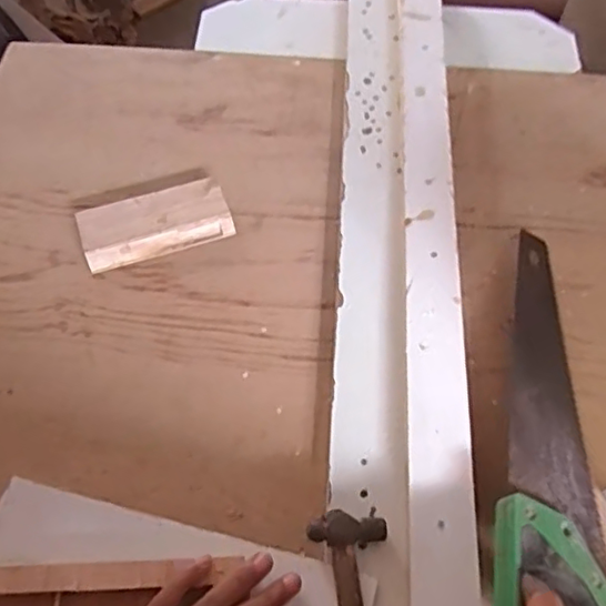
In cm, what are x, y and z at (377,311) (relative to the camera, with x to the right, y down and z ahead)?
(7.3, 0.8, 64.0)

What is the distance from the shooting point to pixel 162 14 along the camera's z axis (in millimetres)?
1918

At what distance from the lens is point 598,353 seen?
0.651 metres

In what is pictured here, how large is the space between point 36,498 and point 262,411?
0.684ft

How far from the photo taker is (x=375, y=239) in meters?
0.679

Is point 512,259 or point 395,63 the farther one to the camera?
point 395,63

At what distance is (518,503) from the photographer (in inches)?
20.28

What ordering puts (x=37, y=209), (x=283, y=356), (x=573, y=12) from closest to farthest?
1. (x=283, y=356)
2. (x=37, y=209)
3. (x=573, y=12)

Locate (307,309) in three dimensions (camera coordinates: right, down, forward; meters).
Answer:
(0.005, 0.006, 0.666)

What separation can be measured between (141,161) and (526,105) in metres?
0.466

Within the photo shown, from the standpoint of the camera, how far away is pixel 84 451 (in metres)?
0.585

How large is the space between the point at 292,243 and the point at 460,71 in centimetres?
33.8

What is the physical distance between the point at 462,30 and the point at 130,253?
0.531m

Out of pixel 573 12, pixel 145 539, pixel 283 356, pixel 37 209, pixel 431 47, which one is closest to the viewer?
pixel 145 539

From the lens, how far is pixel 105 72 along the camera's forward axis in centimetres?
81.4

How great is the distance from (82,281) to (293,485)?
0.300m

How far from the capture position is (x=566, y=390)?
631mm

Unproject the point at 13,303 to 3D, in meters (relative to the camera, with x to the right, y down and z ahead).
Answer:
(-0.290, 0.001, 0.660)

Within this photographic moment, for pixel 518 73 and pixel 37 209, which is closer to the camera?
pixel 37 209

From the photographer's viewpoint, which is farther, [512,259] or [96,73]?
[96,73]

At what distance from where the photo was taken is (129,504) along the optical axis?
0.568 m

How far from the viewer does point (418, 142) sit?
73.4 cm

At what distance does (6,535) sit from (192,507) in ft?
0.509
